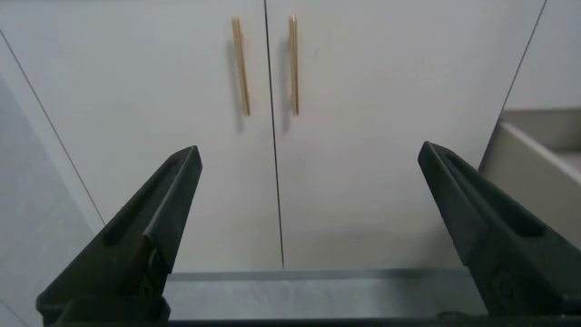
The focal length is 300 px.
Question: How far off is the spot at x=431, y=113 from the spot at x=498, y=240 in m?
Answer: Around 0.456 meters.

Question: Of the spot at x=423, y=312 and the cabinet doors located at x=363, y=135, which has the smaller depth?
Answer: The cabinet doors located at x=363, y=135.

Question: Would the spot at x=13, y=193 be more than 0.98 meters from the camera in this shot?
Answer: No.

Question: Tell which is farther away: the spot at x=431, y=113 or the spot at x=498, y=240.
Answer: The spot at x=431, y=113.

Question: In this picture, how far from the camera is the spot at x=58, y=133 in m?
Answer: Around 0.502 meters.

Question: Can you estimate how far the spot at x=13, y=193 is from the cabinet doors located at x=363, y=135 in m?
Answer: Around 0.582 meters.

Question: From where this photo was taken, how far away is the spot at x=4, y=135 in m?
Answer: Around 0.449 meters.

